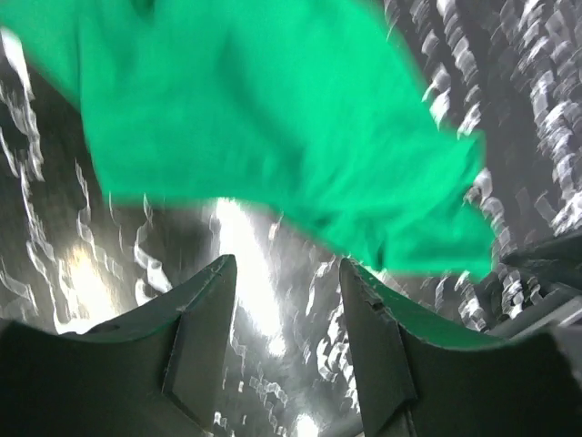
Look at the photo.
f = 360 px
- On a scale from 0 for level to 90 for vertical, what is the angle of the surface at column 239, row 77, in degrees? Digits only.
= 36
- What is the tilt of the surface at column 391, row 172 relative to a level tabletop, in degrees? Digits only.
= 23
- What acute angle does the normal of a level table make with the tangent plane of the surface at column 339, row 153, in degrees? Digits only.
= 82
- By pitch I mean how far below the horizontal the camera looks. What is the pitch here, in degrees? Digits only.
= 69
